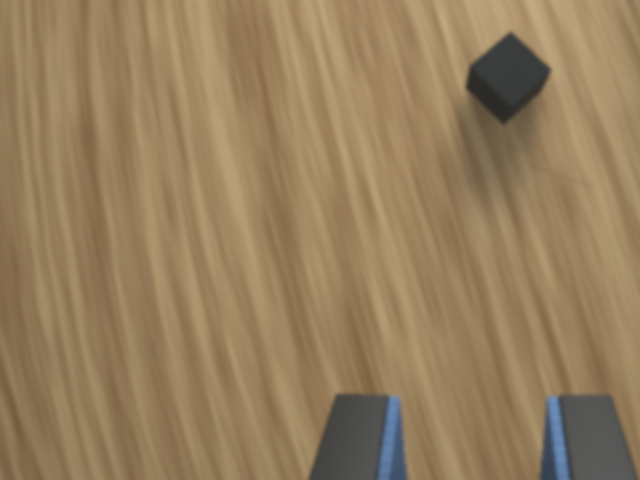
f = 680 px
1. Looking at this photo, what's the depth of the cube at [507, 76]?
26.9 cm
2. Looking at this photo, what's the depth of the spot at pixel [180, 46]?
31.9 cm
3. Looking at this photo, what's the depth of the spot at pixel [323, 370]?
28.4 cm
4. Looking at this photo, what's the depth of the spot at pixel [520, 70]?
26.9 cm
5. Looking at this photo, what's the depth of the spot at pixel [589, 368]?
26.9 cm
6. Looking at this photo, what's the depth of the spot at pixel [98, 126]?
31.8 cm
